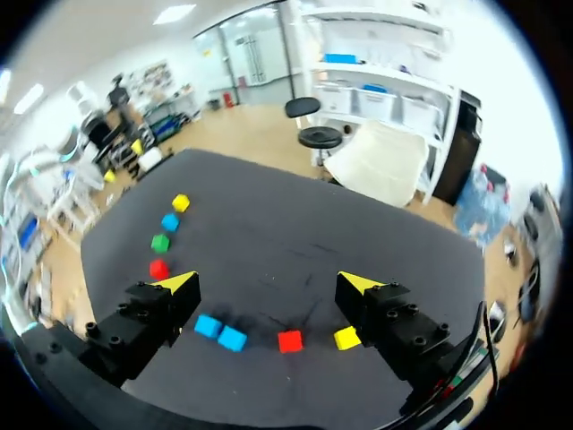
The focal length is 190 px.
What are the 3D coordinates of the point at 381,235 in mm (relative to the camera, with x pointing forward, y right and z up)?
(342, 222, -56)

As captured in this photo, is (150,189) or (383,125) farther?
(383,125)

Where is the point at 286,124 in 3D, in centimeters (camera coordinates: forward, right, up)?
(276.5, 20.6, 130.6)

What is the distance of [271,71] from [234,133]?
1605mm

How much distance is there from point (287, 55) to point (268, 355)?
375.9 centimetres

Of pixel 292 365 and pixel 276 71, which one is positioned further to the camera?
pixel 276 71

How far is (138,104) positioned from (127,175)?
174.4cm

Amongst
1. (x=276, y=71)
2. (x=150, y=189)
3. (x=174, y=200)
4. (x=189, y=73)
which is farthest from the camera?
(x=189, y=73)

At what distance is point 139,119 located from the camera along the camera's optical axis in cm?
282.8

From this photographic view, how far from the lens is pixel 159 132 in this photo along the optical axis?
11.130 ft

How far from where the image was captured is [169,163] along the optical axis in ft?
2.337

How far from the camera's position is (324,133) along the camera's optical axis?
121.6cm

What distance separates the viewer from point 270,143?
237.6cm

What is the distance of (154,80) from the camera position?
117.48 inches

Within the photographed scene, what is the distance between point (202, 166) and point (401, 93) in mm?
1636

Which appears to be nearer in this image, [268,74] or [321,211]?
[321,211]

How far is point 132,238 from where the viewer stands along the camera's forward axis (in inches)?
17.09

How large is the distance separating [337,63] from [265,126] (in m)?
1.947

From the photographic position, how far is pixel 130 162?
2.936 meters

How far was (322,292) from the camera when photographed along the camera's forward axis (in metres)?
0.287

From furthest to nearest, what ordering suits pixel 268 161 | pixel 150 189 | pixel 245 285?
pixel 268 161
pixel 150 189
pixel 245 285

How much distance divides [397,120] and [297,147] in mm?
1279

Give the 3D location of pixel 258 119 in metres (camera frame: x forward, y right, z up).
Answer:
(3.145, -0.279, 1.599)
